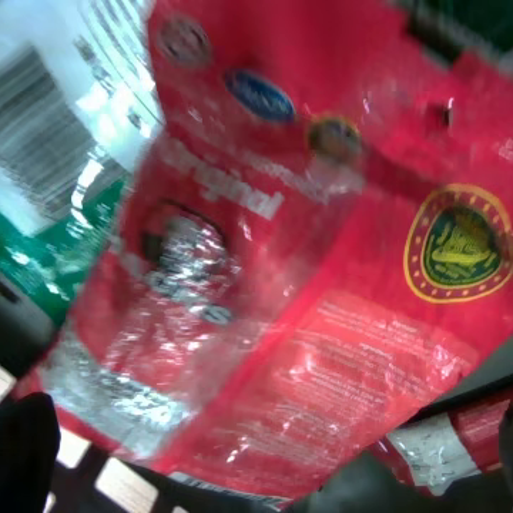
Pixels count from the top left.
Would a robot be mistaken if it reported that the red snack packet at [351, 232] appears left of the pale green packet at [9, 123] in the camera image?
yes
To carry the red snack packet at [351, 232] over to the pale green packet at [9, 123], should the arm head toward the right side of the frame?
no
